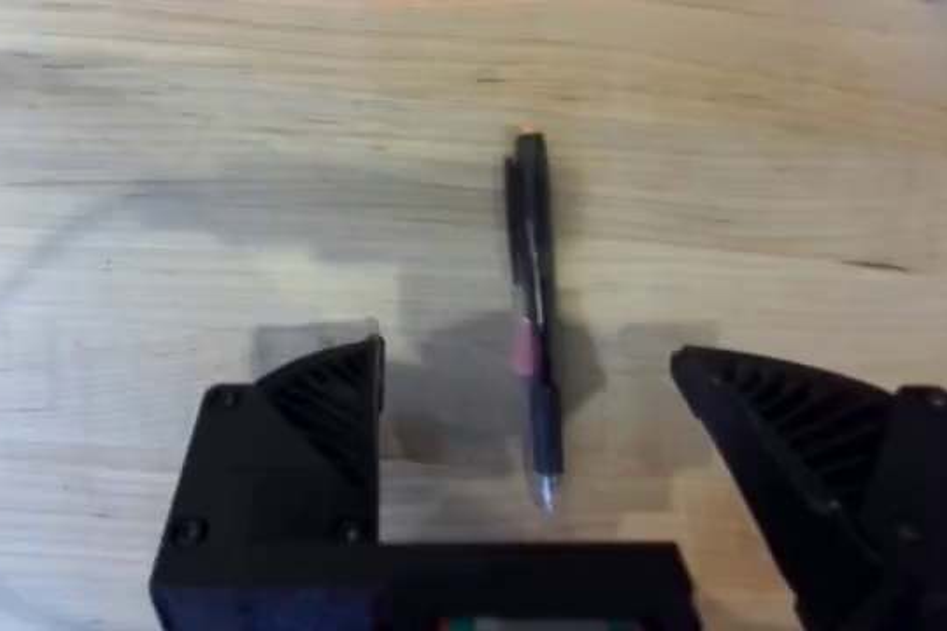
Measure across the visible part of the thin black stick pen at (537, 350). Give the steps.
Real size ≈ 14.6 cm
Endpoints: (522, 130), (548, 510)
Size in pixels = √((548 − 522)² + (510 − 130)²) = 381 px
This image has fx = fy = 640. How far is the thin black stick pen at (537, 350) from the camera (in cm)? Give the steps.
Distance = focal length × real size ÷ size in pixels = 640 × 14.6 ÷ 381 = 24.5 cm
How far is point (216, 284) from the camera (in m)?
0.238
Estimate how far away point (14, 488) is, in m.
0.233
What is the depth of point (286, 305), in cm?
24.0
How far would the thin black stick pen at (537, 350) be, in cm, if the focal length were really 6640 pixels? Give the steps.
Distance = focal length × real size ÷ size in pixels = 6640 × 14.6 ÷ 381 = 254.4 cm
